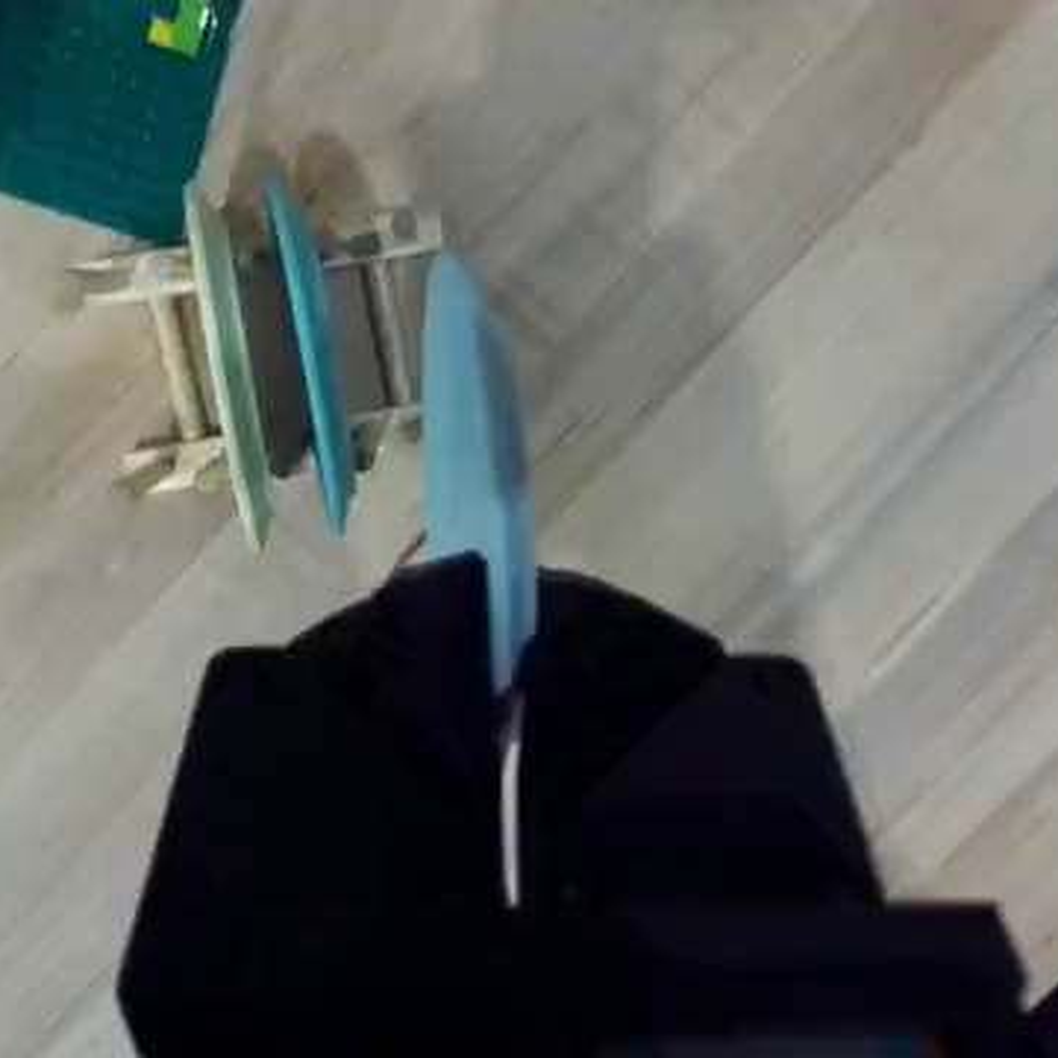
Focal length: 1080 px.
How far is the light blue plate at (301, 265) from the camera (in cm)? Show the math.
Real span ≈ 9.1 cm
Edge pixels: (284, 184), (346, 510)
Span in pixels = √((346 - 284)² + (510 - 184)²) = 332 px
Depth = focal length · real span / span in pixels = 1080 · 9.1 / 332 = 29.6 cm
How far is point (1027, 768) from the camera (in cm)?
45.2
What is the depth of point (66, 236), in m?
0.38
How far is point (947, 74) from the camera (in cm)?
39.4
